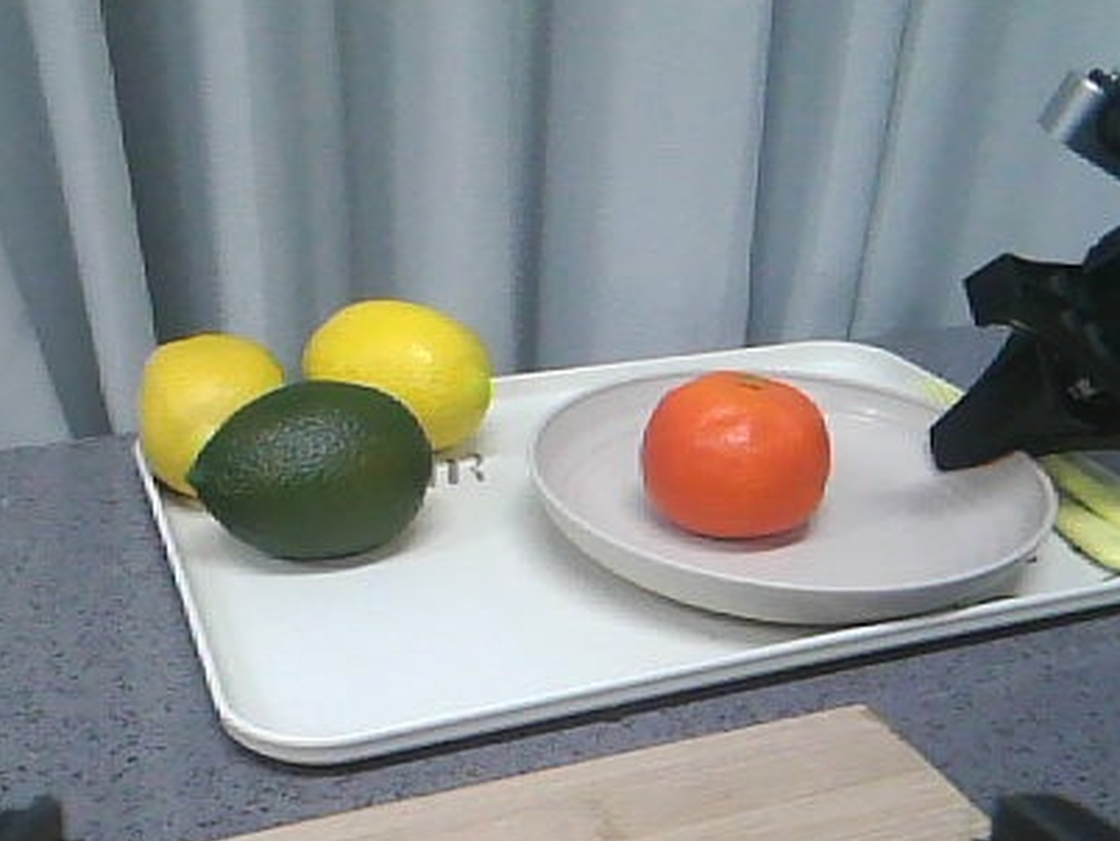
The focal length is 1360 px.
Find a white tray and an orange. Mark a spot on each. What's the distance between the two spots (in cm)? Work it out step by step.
White tray: pixel (477, 630), depth ~ 46.6 cm
Orange: pixel (736, 449), depth ~ 48.4 cm
Difference across the image ~ 11.1 cm
Depth difference = 48.4 - 46.6 = 1.8 cm
Distance = sqrt(difference across the image**2 + depth difference**2) = sqrt(11.1**2 + 1.8**2) = 11.2 cm
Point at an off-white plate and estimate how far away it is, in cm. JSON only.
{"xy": [904, 536], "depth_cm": 53.6}
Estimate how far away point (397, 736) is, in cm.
39.6
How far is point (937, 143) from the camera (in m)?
0.738
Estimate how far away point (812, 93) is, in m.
0.699
